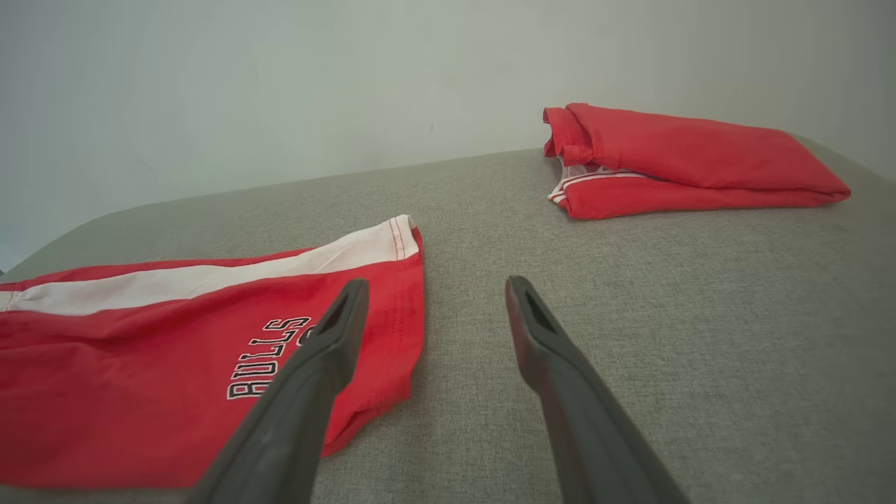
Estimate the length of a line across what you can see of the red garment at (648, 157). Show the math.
Real size ≈ 19.1 cm
Edges: (562, 162), (806, 148)
Size in pixels = √((806 − 562)² + (162 − 148)²) = 244 px
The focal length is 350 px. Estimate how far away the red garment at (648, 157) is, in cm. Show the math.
Depth = focal length × real size / size in pixels = 350 × 19.1 / 244 = 27.4 cm
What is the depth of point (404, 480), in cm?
14.3
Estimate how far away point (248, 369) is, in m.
0.173
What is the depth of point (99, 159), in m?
0.610
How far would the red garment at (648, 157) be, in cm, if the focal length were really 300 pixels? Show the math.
Depth = focal length × real size / size in pixels = 300 × 19.1 / 244 = 23.5 cm
